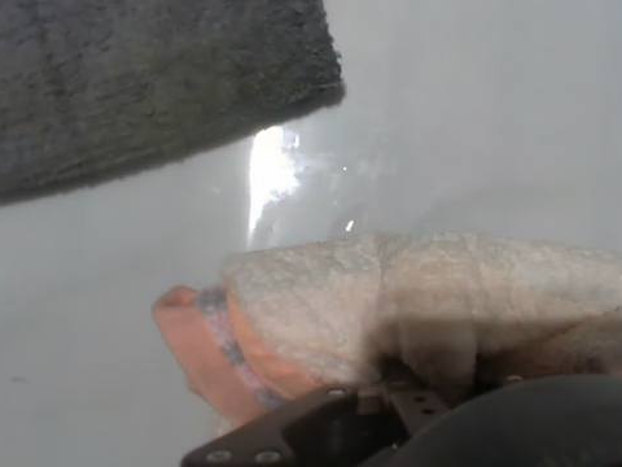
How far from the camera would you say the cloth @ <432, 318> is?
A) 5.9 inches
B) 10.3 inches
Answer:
A
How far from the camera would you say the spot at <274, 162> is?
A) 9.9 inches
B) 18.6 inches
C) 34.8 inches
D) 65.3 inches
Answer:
A
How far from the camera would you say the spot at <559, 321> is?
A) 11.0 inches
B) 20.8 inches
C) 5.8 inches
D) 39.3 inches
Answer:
C
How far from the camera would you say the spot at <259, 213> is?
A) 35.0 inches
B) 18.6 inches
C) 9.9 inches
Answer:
C
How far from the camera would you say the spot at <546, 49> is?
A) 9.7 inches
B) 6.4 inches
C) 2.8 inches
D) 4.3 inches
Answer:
A
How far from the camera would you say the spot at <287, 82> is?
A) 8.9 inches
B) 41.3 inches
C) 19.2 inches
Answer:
A
